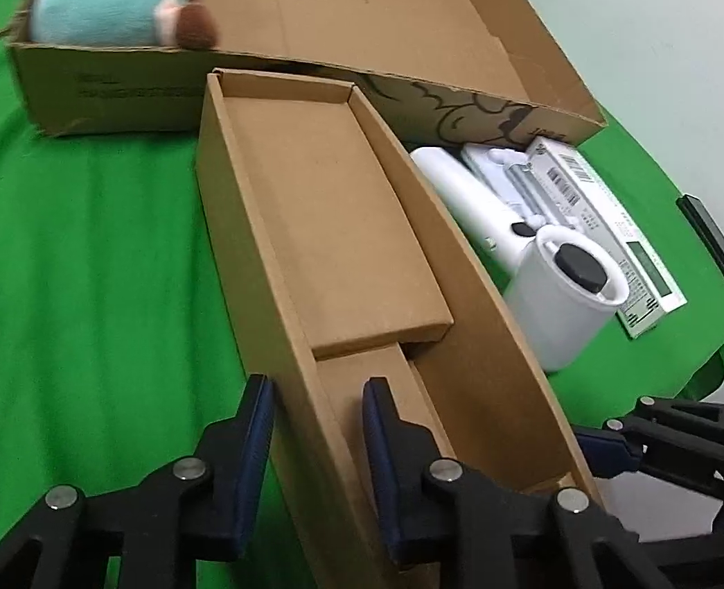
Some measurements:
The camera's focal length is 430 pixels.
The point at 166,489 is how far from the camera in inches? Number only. 2.7
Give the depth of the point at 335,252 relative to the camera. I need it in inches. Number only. 6.1
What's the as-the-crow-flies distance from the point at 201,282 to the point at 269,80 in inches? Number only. 3.8
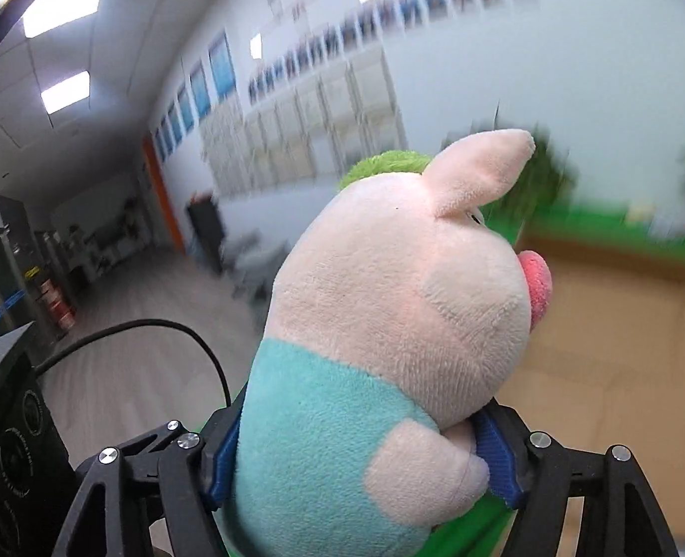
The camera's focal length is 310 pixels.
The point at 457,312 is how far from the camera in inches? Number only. 2.8
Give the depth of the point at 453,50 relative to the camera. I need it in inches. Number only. 43.5
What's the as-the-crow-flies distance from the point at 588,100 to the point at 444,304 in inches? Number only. 55.5
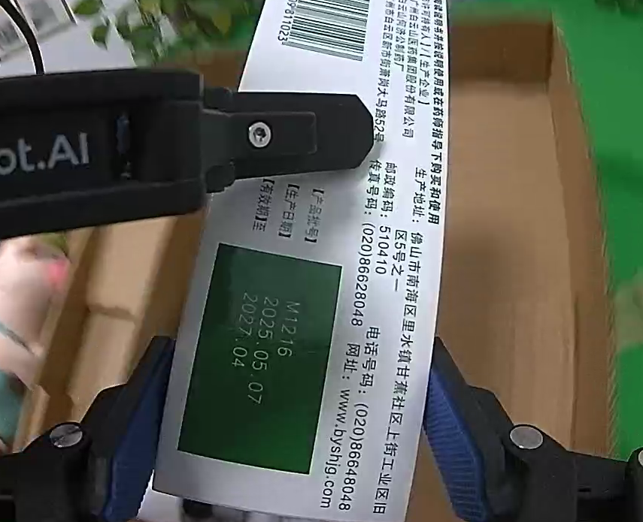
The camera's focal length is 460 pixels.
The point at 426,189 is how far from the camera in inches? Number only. 5.0
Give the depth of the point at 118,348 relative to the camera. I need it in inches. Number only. 11.5
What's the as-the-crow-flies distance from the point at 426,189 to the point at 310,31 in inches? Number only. 2.6
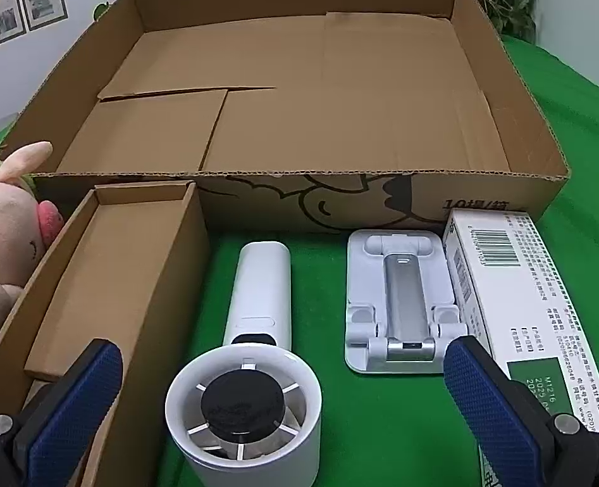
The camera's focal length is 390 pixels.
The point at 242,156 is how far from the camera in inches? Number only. 12.4
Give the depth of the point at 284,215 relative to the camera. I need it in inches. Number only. 10.3
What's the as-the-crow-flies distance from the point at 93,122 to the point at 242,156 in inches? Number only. 7.4
